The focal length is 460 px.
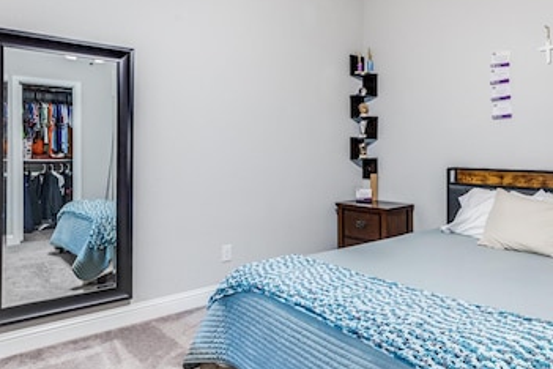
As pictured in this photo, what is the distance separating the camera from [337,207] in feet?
12.9

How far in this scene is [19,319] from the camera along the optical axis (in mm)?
2653

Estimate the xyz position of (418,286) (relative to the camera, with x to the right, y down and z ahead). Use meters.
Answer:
(0.60, 0.43, 1.91)

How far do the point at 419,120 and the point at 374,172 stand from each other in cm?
70

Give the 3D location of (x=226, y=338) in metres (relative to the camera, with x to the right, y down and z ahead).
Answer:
(-0.22, 0.69, 2.16)

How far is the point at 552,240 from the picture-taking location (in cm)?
233

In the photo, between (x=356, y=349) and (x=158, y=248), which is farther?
(x=158, y=248)

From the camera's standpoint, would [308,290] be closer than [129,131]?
Yes

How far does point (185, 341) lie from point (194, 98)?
159cm

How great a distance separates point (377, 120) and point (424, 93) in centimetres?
56

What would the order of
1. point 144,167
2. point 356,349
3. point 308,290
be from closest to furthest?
point 356,349, point 308,290, point 144,167

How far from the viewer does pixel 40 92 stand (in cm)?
265

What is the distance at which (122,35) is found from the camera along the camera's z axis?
9.73 ft

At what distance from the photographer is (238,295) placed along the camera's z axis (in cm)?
213

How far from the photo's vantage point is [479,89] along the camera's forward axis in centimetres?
329

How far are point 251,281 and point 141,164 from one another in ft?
4.52

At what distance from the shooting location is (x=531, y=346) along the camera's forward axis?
1252 millimetres

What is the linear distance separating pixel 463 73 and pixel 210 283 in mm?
2485

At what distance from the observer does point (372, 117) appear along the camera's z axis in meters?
4.14

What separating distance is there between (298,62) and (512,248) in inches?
87.9

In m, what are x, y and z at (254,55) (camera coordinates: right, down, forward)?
(-0.16, -1.00, 3.54)

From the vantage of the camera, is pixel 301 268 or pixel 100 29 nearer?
pixel 301 268

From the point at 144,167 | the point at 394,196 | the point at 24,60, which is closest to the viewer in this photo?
the point at 24,60
